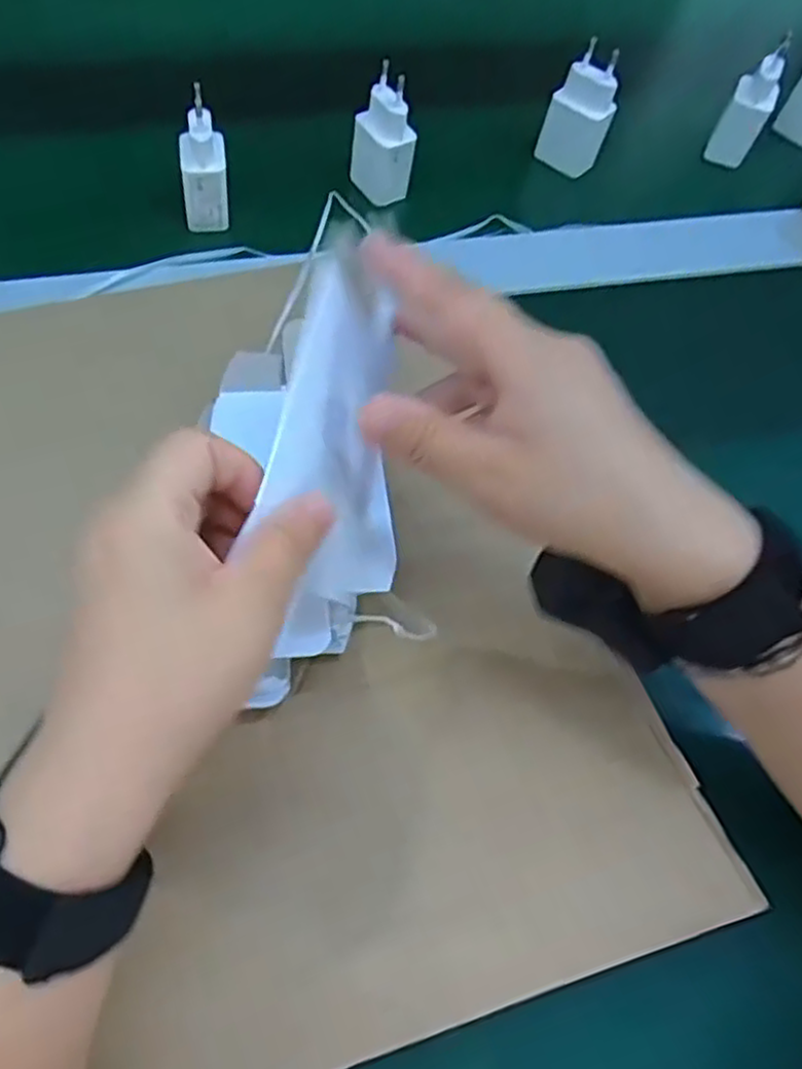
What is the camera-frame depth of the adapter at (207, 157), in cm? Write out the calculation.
Opposite edges: (195, 81), (208, 233)
Actual span parallel to the image plane ≈ 9.5 cm
Span in pixels = √((208 − 195)² + (233 − 81)²) = 153 px
Focal length ≈ 750 px
Distance = focal length × actual span / span in pixels = 750 × 9.5 / 153 = 46.6 cm
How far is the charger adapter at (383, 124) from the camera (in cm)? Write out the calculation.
Opposite edges: (388, 60), (374, 205)
Actual span parallel to the image plane ≈ 9.6 cm
Span in pixels = √((388 − 374)² + (205 − 60)²) = 146 px
Distance = focal length × actual span / span in pixels = 750 × 9.6 / 146 = 49.3 cm
